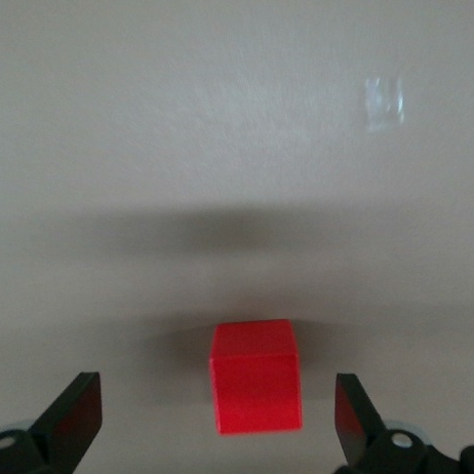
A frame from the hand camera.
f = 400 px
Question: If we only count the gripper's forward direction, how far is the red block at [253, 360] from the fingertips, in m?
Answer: About 0.051 m.

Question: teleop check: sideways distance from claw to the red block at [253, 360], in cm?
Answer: Right 1.5 cm.

